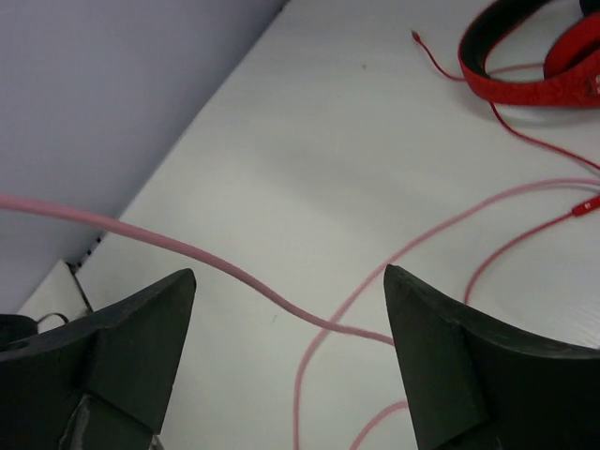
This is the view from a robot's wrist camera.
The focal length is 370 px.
Operator: how far left or right do the fingers have to go to be in line with the ear cup near (579, 41)
Measure in mm. Number only. Count right as positive.
Robot: +224
Operator: If the gripper were to line up with the red-and-black headphones, would it shift left or right?
Robot: right
Operator: Distance from the jaw tips to the red-and-black headphones along the approach axis, in mm? Number only.
Robot: 203
Operator: From the camera, how far is the ear cup near (579, 41), in mm? Number only.
Robot: 288
